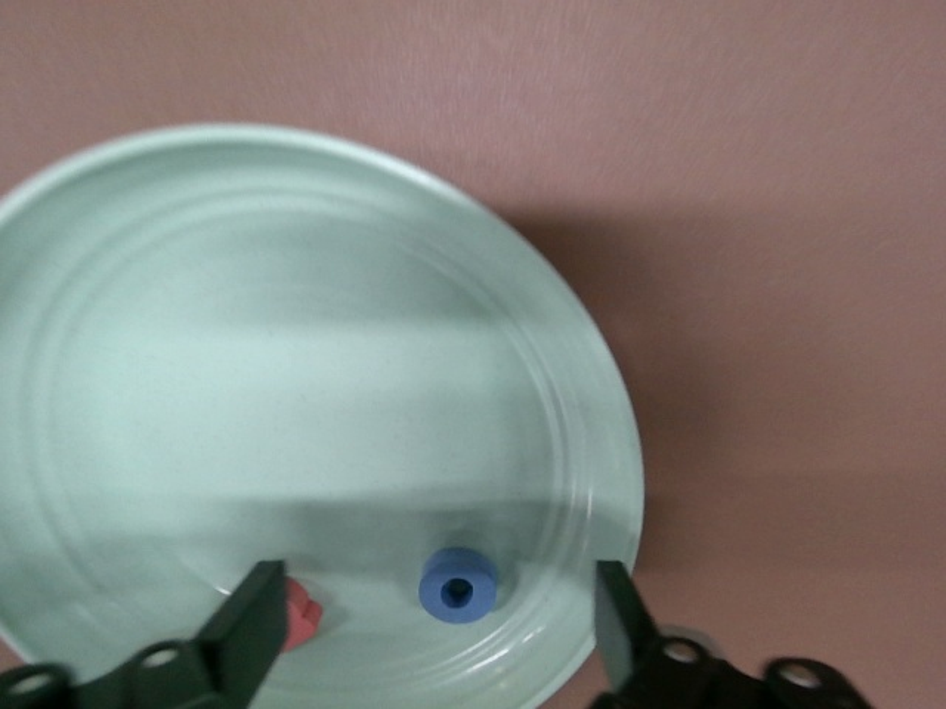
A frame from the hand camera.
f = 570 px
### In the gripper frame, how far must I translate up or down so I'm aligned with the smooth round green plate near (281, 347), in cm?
Jog 6.6 cm up.

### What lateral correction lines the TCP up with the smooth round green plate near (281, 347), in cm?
Maybe 4.6 cm left.

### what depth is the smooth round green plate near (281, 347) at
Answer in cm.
Roughly 16.4 cm from the viewpoint.

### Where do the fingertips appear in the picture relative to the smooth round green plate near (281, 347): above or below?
In the picture, the fingertips are below the smooth round green plate near (281, 347).

